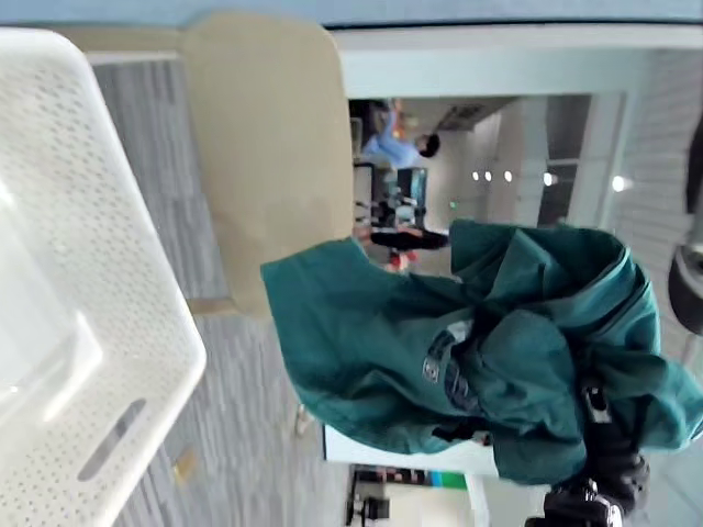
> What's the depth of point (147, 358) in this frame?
429 millimetres
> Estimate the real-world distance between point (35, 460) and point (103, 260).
205 millimetres
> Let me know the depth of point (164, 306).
398 millimetres
